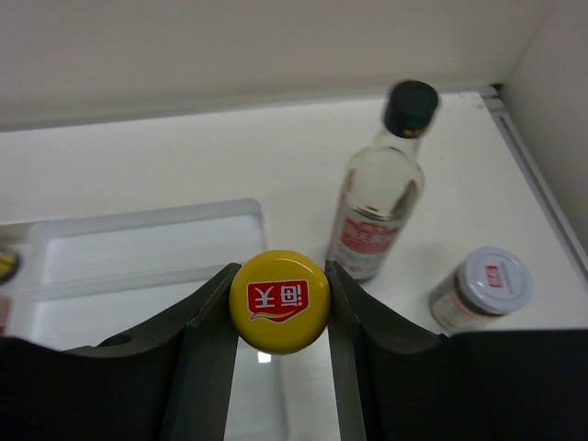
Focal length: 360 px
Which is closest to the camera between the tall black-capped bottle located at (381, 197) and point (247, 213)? the tall black-capped bottle located at (381, 197)
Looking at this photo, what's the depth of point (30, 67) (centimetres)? ~47.7 cm
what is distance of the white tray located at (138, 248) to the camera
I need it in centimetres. ~43.3 cm
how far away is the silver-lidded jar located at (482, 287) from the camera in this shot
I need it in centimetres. ~31.8 cm
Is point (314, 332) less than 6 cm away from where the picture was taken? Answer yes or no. no
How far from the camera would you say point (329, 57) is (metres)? ~0.519 m
